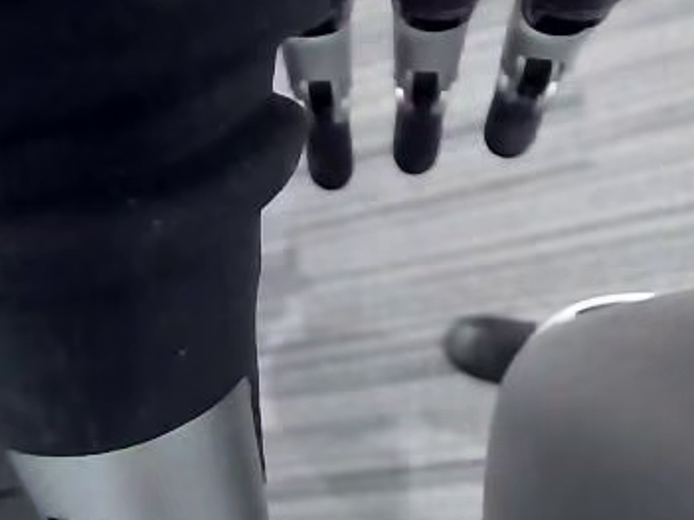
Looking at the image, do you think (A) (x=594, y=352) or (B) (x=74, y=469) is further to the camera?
(A) (x=594, y=352)

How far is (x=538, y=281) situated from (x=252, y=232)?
1.923ft

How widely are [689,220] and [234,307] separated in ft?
1.99

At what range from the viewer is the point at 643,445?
13.1cm

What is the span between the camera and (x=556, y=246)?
2.013 feet

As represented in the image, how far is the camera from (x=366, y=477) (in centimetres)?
65.5

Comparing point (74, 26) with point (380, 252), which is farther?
point (380, 252)

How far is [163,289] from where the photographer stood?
0.06 m

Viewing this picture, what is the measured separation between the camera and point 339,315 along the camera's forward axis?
2.311 ft

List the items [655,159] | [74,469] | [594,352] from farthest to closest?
[655,159], [594,352], [74,469]

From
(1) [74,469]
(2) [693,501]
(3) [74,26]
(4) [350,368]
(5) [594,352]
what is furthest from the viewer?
(4) [350,368]

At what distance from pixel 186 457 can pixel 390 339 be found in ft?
1.99

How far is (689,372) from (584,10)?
8.3 centimetres

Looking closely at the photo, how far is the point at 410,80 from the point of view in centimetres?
14.8

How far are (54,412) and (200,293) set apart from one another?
20 millimetres

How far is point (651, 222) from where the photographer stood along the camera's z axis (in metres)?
0.58

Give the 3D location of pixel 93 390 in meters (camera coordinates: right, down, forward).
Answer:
(-0.026, 0.014, 0.065)

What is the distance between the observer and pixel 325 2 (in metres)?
0.07

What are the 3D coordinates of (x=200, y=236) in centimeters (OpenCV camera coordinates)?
(-1.5, -0.2, 6.2)

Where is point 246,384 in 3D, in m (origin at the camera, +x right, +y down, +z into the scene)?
(-0.013, 0.016, 0.079)

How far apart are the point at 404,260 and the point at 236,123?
24.70 inches

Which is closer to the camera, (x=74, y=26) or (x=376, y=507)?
(x=74, y=26)

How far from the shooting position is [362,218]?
0.71m
